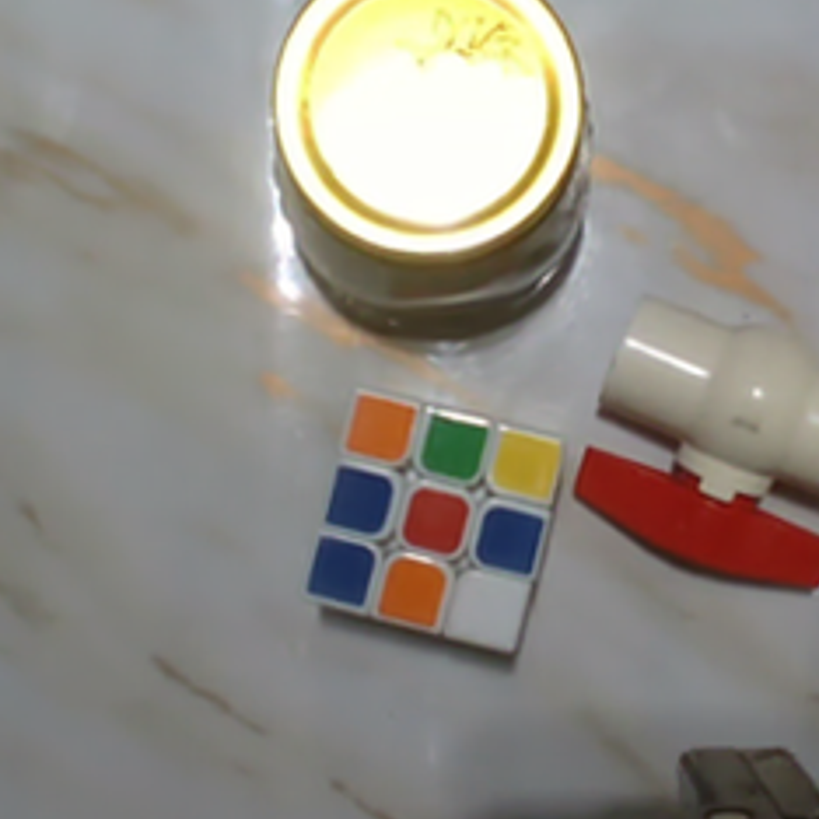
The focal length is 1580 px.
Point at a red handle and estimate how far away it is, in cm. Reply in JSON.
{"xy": [708, 523], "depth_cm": 42.6}
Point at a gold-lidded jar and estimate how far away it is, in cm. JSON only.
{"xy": [428, 103], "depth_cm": 35.8}
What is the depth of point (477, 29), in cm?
35.6
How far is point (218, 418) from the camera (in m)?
0.44
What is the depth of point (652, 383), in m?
0.41
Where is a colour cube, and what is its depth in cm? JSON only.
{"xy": [432, 519], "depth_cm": 38.6}
